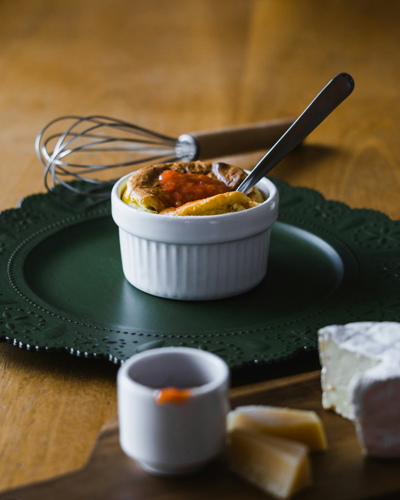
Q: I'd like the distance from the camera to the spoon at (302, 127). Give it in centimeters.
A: about 55 centimeters
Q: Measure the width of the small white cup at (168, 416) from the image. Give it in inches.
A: about 2 inches
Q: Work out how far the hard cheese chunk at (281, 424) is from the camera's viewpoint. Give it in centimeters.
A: about 42 centimeters
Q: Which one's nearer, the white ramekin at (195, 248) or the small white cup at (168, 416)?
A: the small white cup
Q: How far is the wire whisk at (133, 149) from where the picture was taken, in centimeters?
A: about 72 centimeters
